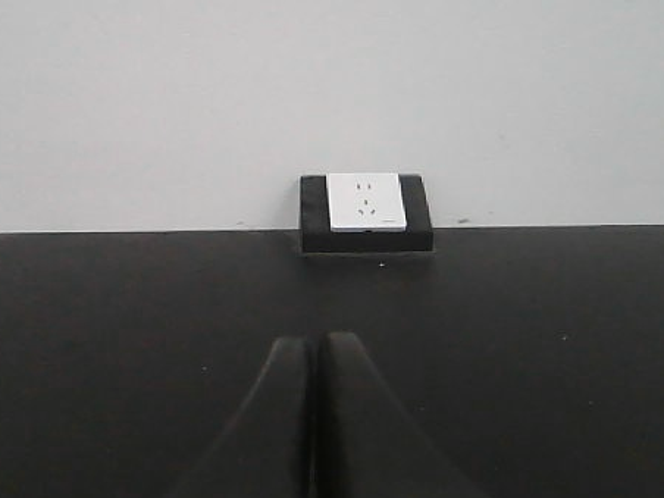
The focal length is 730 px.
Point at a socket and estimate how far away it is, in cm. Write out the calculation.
Location: (365, 201)
Edges: (328, 203), (403, 201)
Size in pixels = √((403 − 328)² + (203 − 201)²) = 75 px
Physical size ≈ 8.6 cm
Depth = focal length × physical size ÷ size in pixels = 730 × 8.6 ÷ 75 = 83.7 cm
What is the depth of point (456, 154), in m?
0.876
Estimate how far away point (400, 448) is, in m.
0.082
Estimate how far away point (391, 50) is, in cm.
83.6
